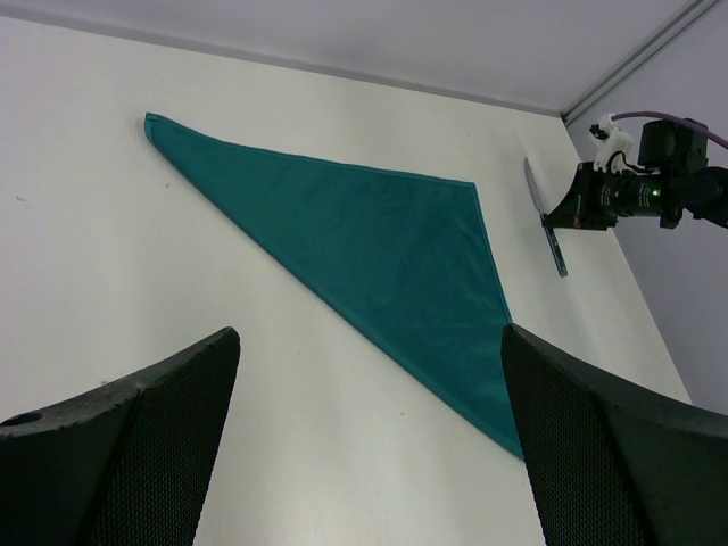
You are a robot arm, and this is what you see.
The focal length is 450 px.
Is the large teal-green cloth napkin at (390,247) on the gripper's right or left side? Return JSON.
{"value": "right"}
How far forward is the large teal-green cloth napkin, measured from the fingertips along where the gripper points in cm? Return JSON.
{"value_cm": 31.9}
